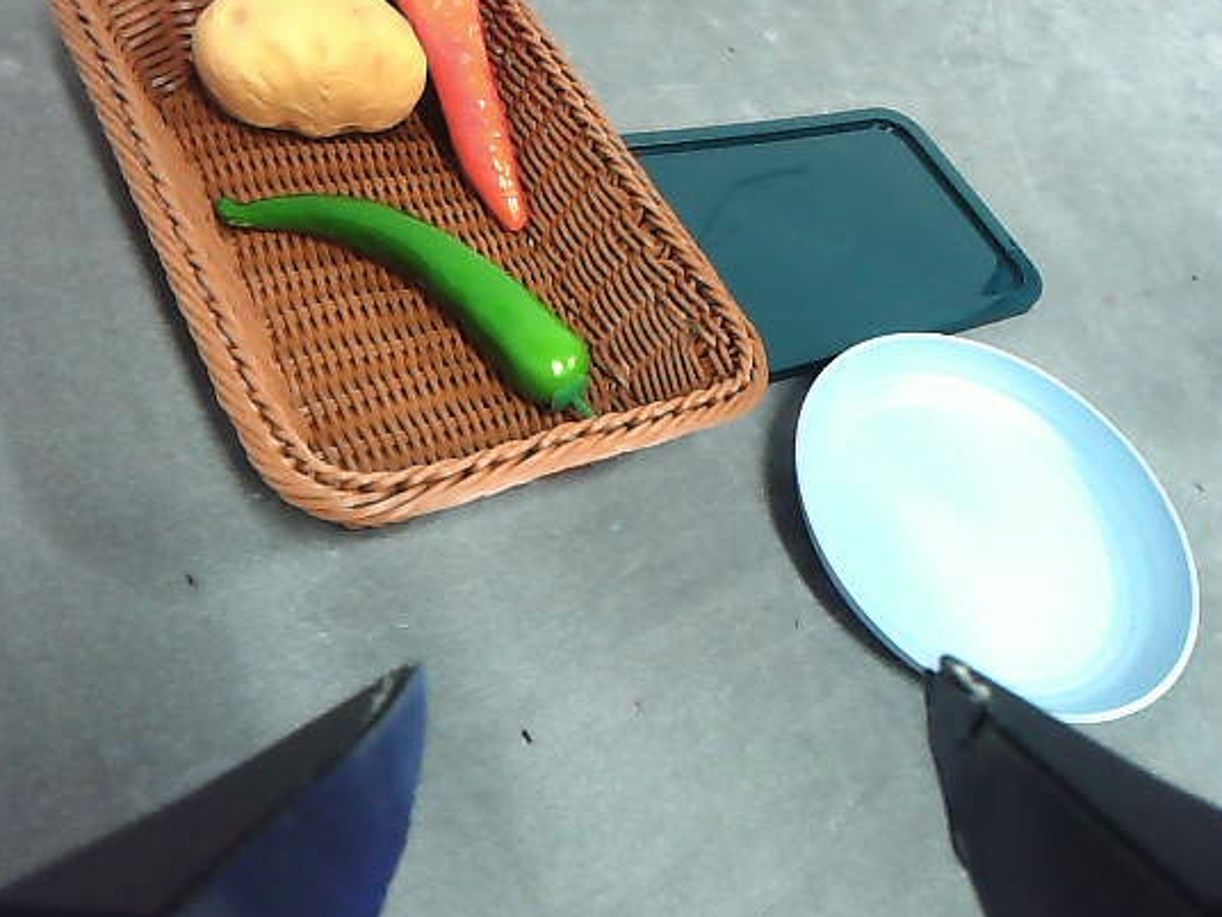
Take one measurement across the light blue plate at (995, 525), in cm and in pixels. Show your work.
Actual span: about 19.6 cm
Opposite edges: (794, 453), (1198, 592)
Span in the image = sqrt((1198 - 794)^2 + (592 - 453)^2) = 427 px
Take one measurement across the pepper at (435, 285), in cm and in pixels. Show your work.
Actual span: about 14.5 cm
Opposite edges: (282, 197), (590, 375)
Span in the image = sqrt((590 - 282)^2 + (375 - 197)^2) = 356 px
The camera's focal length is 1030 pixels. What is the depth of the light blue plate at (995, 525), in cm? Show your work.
Depth = focal length * actual span / span in the image = 1030 * 19.6 / 427 = 47.3 cm
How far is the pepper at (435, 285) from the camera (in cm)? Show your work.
Depth = focal length * actual span / span in the image = 1030 * 14.5 / 356 = 42.0 cm
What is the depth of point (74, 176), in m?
0.42
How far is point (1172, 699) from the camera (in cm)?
46.1
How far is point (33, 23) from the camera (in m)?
0.46
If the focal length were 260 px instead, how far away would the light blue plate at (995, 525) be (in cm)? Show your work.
Depth = focal length * actual span / span in the image = 260 * 19.6 / 427 = 11.9 cm
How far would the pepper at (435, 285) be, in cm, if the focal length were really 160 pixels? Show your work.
Depth = focal length * actual span / span in the image = 160 * 14.5 / 356 = 6.5 cm
